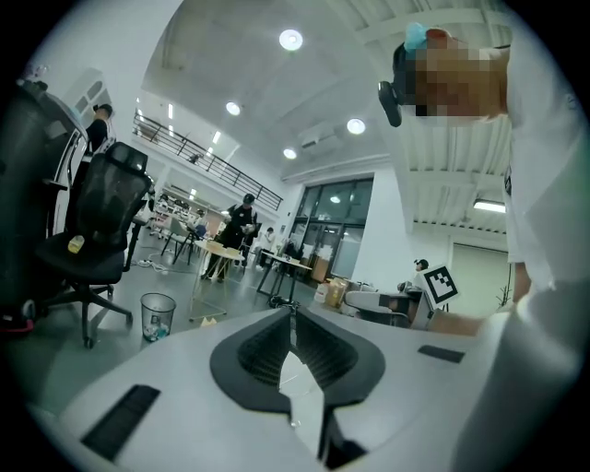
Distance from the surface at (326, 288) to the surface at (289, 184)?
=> 5.80m
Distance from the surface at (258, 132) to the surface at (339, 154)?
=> 3.50m
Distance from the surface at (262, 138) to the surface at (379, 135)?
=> 4.63m
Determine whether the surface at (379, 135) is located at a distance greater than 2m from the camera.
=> yes
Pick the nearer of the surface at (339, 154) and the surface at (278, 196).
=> the surface at (339, 154)
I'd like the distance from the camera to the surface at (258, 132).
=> 4.96m
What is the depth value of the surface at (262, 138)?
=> 5.27m
